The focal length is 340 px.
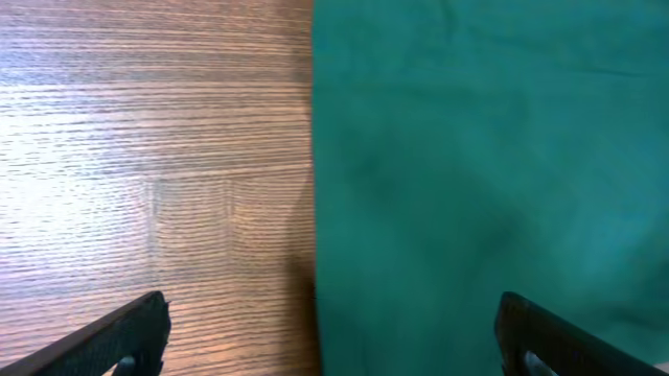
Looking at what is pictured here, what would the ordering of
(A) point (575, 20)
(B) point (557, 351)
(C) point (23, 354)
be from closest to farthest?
(B) point (557, 351) < (C) point (23, 354) < (A) point (575, 20)

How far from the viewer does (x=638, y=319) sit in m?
0.237

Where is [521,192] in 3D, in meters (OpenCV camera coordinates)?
(0.118, 0.002, 0.215)

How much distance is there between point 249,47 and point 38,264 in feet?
0.458

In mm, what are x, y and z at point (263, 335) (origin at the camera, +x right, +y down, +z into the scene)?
(-37, 76, 176)

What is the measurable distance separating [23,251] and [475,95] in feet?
0.800

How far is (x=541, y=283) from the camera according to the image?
219 mm

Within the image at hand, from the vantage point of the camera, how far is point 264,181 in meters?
0.175

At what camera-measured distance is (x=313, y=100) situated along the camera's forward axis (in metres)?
0.180

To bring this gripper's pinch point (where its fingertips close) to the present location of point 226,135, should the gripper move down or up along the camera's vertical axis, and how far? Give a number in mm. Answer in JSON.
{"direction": "up", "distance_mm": 61}

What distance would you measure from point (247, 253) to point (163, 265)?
39 mm

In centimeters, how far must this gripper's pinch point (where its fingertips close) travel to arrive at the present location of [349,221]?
9.2

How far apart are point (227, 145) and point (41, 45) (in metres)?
0.089

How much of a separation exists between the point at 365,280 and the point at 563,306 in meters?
0.143

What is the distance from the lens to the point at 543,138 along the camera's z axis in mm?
219

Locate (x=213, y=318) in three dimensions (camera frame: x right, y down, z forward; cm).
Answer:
(-6.1, 6.5, 16.9)

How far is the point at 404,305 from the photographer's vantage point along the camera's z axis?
0.194m

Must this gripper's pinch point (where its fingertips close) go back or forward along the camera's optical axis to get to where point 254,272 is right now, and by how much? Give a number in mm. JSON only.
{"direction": "forward", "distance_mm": 79}

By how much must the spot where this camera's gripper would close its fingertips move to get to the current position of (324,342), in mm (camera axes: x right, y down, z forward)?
(-5, 49, 87)

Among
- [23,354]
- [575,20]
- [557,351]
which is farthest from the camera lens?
[575,20]

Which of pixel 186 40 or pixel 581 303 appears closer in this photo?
pixel 186 40

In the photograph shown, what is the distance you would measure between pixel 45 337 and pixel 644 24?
1.340 feet

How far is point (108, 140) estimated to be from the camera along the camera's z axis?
6.12 inches

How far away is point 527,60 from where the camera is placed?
0.214 meters

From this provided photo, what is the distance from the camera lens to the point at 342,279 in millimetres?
184

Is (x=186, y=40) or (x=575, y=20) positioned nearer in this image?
(x=186, y=40)

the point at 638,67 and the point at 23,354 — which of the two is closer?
the point at 23,354
